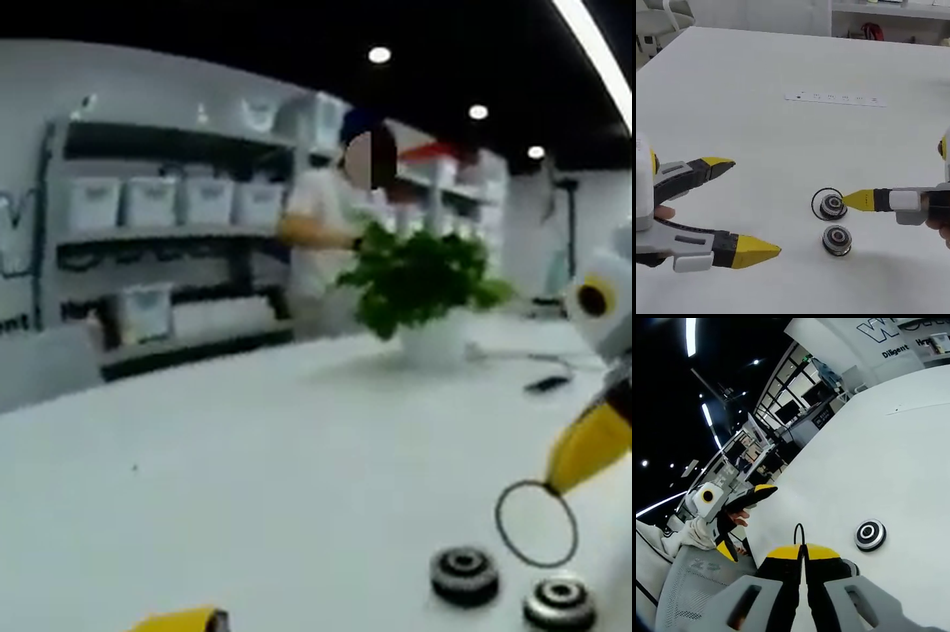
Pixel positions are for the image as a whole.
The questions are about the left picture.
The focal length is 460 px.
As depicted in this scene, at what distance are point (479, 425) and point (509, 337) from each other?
808mm

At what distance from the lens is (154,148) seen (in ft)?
7.799

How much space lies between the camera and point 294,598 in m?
0.250

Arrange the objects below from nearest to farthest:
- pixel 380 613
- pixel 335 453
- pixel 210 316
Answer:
pixel 380 613
pixel 335 453
pixel 210 316

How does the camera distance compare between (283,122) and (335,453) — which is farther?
(283,122)

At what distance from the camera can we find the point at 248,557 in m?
0.302

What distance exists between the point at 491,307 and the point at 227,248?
91.82 inches

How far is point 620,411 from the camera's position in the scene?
0.599 ft

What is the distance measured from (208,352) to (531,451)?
2467 millimetres

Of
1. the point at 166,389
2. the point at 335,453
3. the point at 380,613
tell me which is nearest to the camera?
the point at 380,613

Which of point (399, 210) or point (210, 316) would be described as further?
point (399, 210)

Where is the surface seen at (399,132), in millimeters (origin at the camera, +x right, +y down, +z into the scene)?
(651, -1693, 3954)

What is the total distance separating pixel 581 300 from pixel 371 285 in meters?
0.661

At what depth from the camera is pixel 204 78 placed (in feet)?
9.384

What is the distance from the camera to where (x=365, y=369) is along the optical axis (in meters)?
0.952

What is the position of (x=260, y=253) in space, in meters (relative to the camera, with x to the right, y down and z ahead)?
(-0.390, -0.420, 3.075)

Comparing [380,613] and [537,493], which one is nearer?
[380,613]

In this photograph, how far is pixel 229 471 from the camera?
46.7 cm

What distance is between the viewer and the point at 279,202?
8.441 feet

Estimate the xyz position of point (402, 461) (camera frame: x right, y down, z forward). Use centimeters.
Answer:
(8.7, 15.0, 45.6)

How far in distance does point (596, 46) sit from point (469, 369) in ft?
9.079

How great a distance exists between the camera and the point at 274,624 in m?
0.226

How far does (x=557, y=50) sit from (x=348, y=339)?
324.8 cm
